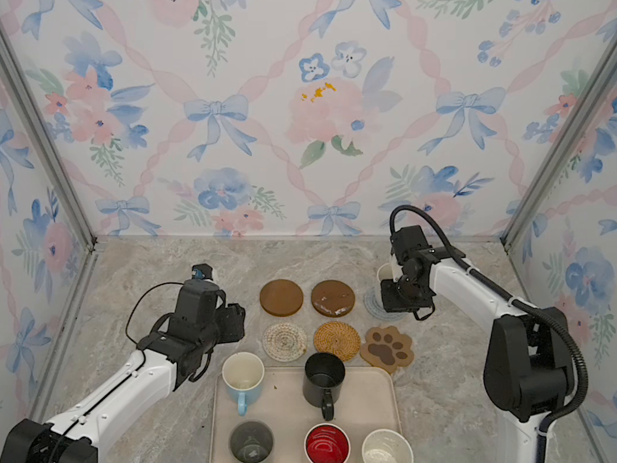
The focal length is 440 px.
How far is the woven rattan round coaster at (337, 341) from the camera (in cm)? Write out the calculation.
Edges: (314, 341), (360, 341)
Physical size ≈ 10.9 cm
Apparent size = 360 - 314 = 46 px
Distance = focal length · physical size / apparent size = 440 · 10.9 / 46 = 104.3 cm
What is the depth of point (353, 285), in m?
1.129
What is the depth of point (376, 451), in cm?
85.4
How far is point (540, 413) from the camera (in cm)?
58.3
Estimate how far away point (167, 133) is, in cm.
102.0
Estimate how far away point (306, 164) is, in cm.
108.4
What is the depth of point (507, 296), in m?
0.622
